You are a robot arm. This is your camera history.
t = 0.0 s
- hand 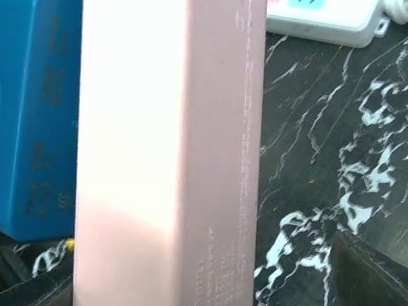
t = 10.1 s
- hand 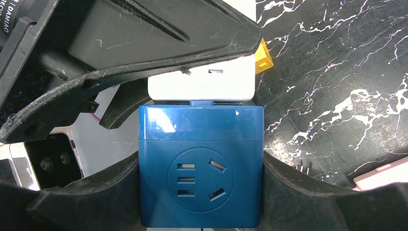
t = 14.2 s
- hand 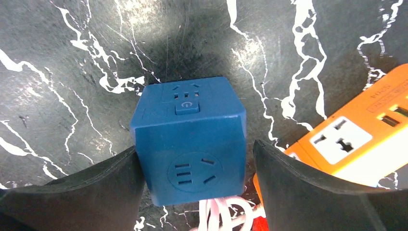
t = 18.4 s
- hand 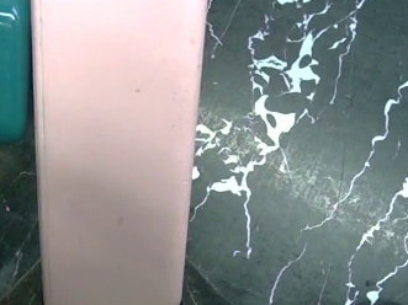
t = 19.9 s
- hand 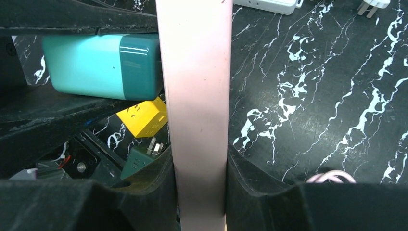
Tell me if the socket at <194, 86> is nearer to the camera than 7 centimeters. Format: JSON {"result": false}
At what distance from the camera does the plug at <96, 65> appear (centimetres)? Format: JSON {"result_cm": 8.3}
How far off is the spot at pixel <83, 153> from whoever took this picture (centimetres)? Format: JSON {"result_cm": 42.2}
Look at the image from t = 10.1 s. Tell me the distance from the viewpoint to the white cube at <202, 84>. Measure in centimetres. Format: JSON {"result_cm": 10.2}
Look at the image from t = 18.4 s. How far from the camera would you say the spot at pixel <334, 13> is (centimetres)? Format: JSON {"result_cm": 36.3}
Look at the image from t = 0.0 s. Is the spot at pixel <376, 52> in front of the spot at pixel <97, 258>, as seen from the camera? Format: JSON {"result": false}
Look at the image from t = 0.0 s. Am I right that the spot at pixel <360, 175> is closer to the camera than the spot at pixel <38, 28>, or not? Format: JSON {"result": false}
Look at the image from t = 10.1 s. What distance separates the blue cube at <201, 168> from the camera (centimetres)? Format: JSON {"result_cm": 9.9}
